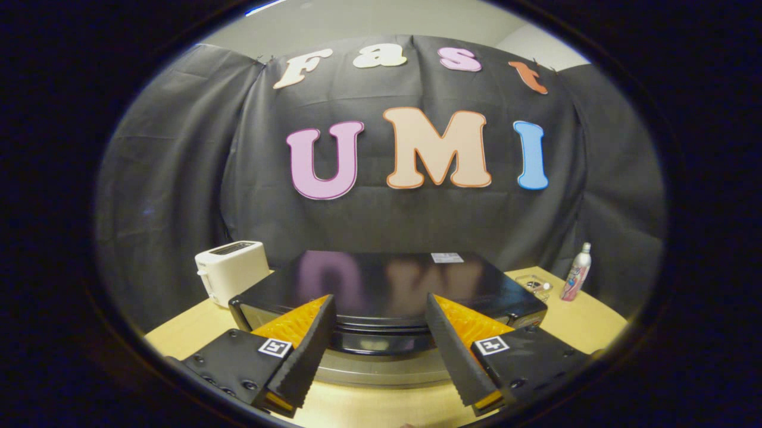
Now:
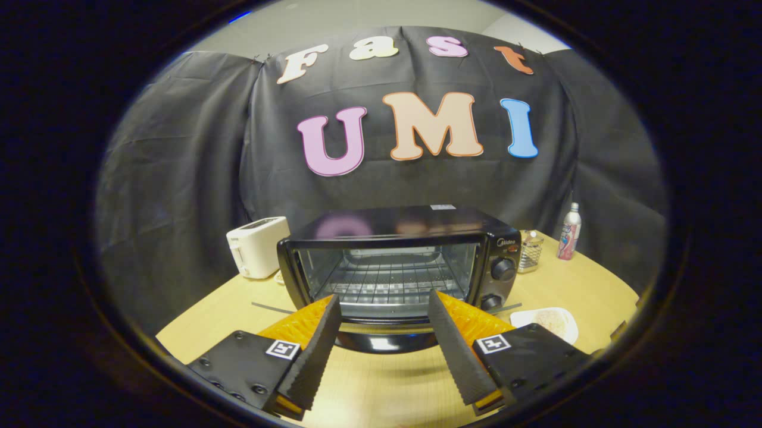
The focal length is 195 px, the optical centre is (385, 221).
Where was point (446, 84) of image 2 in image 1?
[456, 101]
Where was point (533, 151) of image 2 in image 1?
[544, 182]
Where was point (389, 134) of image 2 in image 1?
[387, 155]
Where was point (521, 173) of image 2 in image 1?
[529, 207]
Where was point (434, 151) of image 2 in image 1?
[437, 179]
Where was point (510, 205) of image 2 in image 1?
[514, 242]
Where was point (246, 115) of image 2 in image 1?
[237, 120]
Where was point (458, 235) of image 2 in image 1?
hidden
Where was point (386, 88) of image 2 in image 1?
[389, 102]
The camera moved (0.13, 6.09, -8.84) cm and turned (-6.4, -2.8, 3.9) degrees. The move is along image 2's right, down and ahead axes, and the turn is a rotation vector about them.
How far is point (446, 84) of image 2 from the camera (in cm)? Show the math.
Same point in image 1: (456, 101)
Lens distortion: too large to triangulate
Depth: about 56.0 cm
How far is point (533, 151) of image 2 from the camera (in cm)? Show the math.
Same point in image 1: (544, 182)
Lens distortion: too large to triangulate
Depth: about 58.4 cm
